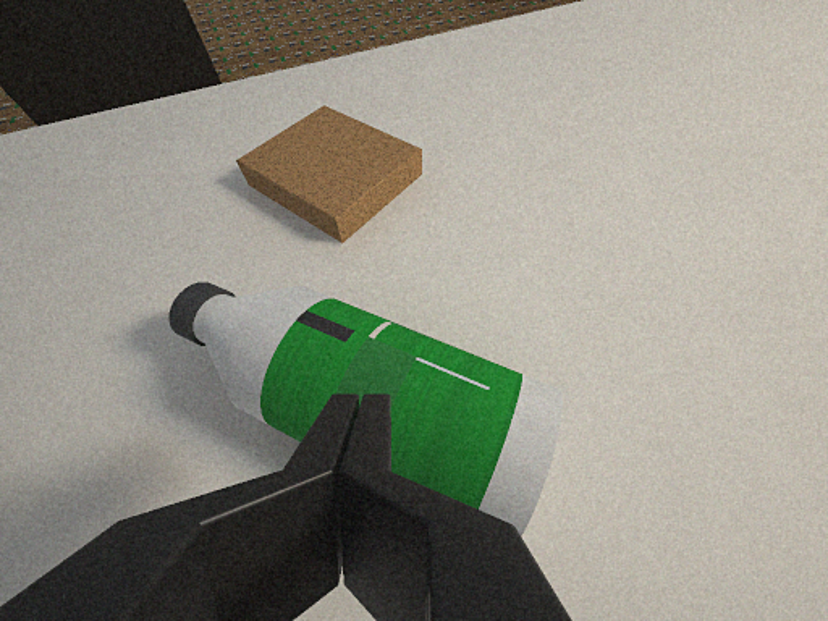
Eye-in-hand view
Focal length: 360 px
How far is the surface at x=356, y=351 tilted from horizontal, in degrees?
6 degrees

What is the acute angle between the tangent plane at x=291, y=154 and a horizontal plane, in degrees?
0 degrees

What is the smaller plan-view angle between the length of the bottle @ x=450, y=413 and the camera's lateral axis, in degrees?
25 degrees

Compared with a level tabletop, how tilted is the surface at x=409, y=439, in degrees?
31 degrees

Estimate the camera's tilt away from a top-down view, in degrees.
32 degrees

